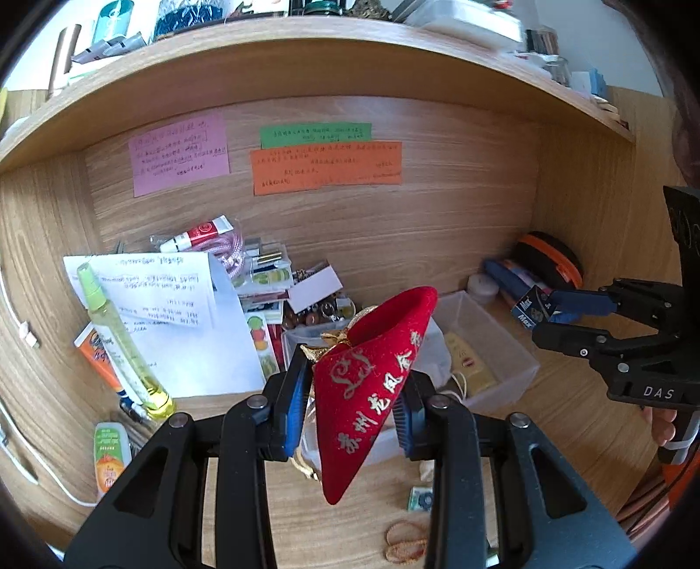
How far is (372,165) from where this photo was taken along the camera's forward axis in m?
0.347

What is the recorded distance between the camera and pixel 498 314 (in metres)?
0.431

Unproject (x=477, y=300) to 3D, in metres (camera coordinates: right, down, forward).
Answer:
(0.239, 0.031, 0.466)

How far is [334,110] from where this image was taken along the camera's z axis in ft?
0.966

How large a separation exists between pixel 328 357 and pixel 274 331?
237 millimetres

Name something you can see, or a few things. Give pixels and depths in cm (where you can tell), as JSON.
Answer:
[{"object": "box", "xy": [530, 312], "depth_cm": 15.1}, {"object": "bin", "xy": [516, 350], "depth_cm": 26.1}, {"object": "red velvet pouch", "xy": [372, 385], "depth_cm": 7.4}, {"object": "green spray bottle", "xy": [118, 342]}]

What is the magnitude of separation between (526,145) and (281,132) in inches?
17.14

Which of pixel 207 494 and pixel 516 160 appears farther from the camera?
pixel 516 160

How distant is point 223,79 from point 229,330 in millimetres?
245

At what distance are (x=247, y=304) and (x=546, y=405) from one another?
39.8 cm

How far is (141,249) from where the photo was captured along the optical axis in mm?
304

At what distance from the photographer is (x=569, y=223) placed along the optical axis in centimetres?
36.7

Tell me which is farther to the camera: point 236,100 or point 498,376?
point 498,376

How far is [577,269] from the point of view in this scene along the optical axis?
0.338 metres

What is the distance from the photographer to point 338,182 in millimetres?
349

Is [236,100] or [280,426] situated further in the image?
[236,100]

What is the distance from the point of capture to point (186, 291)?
189mm

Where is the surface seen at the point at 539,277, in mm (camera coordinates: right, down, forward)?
(343, -12, 400)
